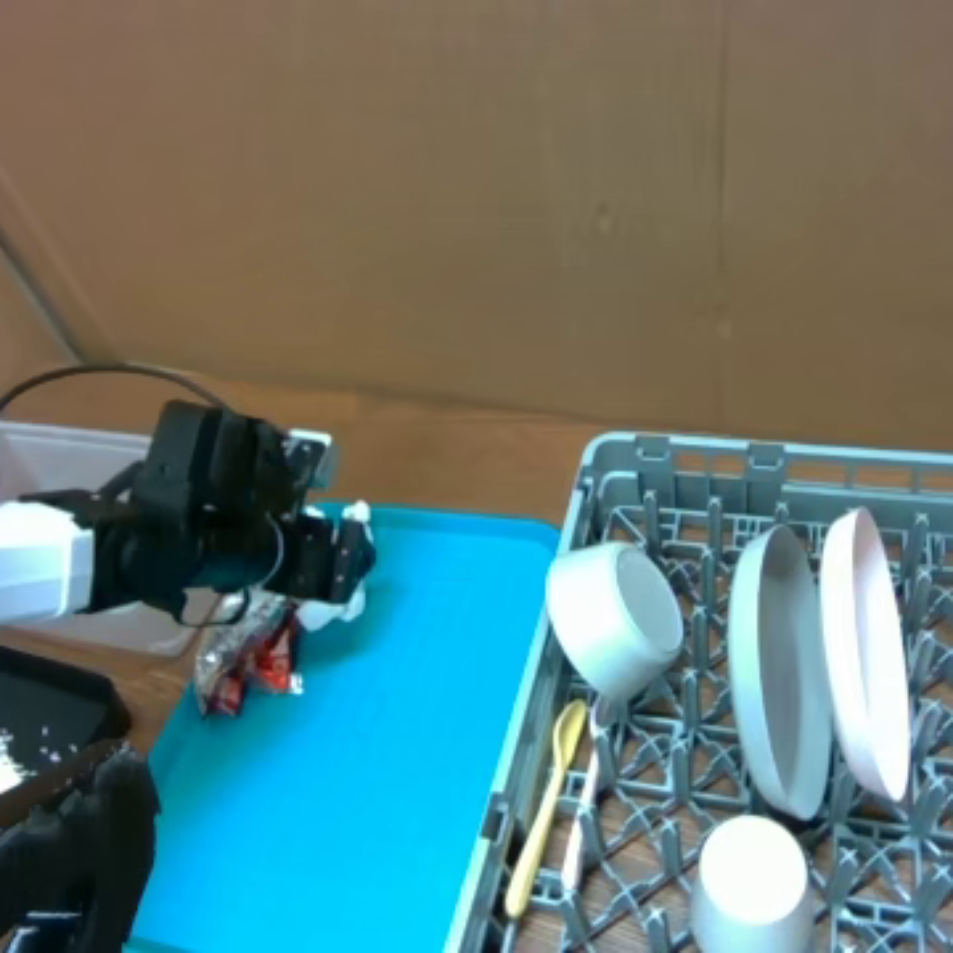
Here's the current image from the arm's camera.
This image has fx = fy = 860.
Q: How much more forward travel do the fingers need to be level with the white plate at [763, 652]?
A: around 34.7 cm
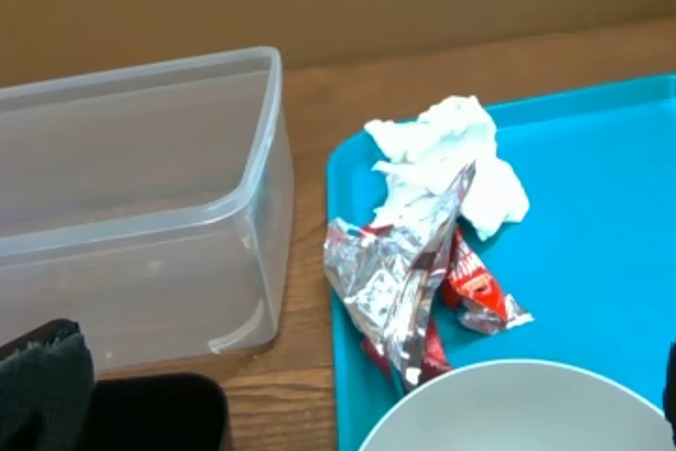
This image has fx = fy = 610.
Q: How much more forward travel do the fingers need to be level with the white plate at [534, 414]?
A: around 8.7 cm
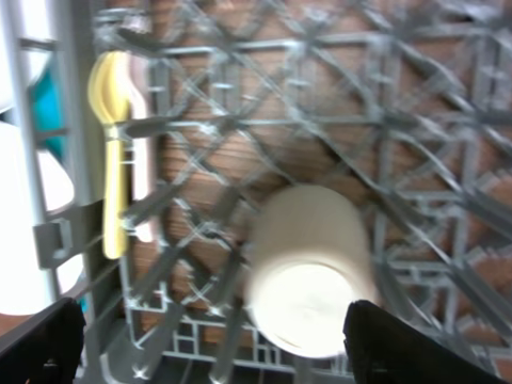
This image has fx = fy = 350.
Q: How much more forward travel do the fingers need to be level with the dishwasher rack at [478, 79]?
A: around 15.2 cm
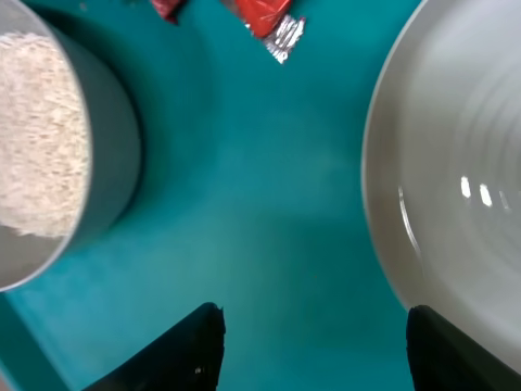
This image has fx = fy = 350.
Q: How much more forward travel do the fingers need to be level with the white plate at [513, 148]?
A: around 6.8 cm
